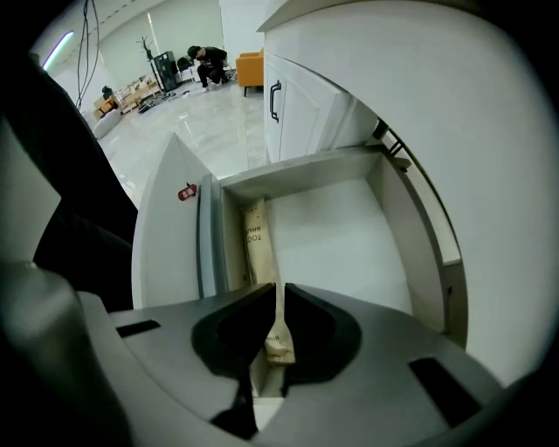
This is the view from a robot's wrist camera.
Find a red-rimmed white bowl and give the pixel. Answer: no red-rimmed white bowl in this image
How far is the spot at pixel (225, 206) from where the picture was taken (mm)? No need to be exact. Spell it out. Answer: one hundred forty-eight millimetres
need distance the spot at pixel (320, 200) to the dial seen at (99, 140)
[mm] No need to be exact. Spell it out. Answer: no dial visible
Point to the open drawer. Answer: (349, 231)
